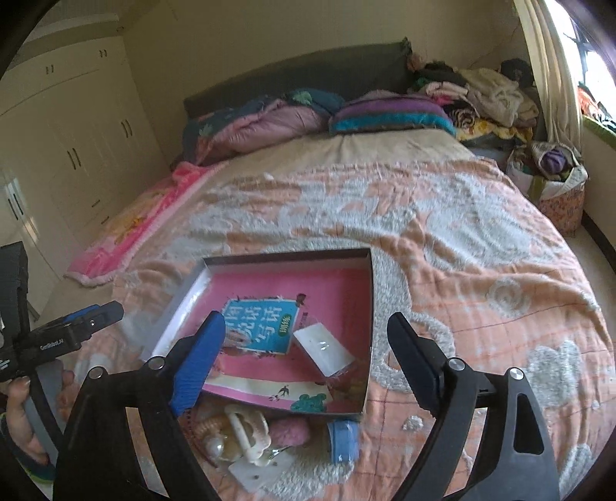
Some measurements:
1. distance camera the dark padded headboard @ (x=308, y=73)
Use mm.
1531
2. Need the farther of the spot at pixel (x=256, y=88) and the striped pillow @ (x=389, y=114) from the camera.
spot at pixel (x=256, y=88)
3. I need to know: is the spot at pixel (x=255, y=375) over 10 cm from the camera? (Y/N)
Y.
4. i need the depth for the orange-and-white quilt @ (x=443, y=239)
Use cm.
34.6
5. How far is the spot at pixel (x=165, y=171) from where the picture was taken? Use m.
2.502
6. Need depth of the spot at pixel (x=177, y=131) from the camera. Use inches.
85.9
